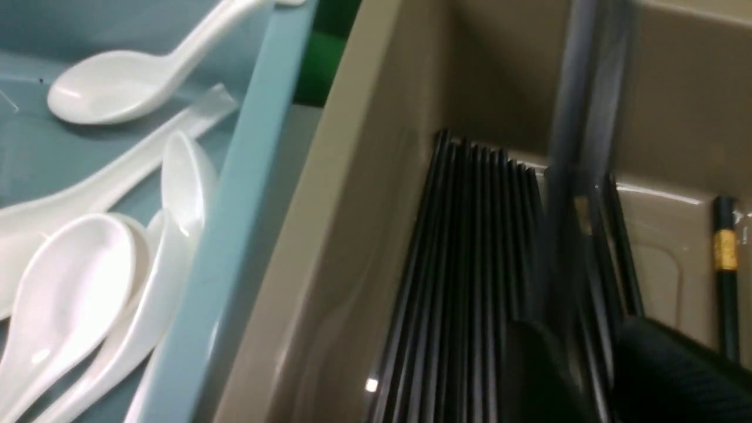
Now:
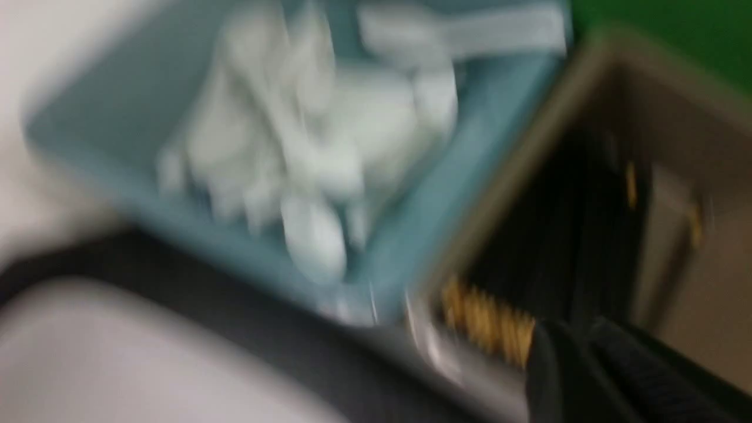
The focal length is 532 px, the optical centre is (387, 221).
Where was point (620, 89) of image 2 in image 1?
[471, 29]
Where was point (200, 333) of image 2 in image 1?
out of view
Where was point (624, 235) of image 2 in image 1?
[592, 270]
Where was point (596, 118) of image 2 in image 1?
[470, 90]
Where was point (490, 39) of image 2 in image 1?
[225, 35]
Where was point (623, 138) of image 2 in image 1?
[529, 106]
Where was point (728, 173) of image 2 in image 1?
[735, 95]
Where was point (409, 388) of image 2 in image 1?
out of view
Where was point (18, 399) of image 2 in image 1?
out of view
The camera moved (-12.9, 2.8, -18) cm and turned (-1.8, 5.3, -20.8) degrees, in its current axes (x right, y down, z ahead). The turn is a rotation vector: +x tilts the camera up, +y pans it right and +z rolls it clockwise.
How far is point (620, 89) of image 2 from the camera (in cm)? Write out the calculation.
In image 1: (471, 29)
Lens distortion: small
Corrected for the turn = (471, 29) rotated by (1.8, -5.3, 20.8) degrees = (488, 47)
Disparity in x = 488 - 620 = -132 px
Pixels from centre = 488 - 387 = 101 px
Depth = (focal length · move right - pixels from centre · move ahead) / disparity = (532 · (-12.9) - 101 · (-18)) / (-132) = (-6862.8 - (-1818)) / (-132) = -5044.8 / (-132) = 38.2 cm
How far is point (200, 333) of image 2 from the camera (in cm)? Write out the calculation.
In image 1: out of view, so can't triangulate
Estimated depth ≈ 33.0 cm
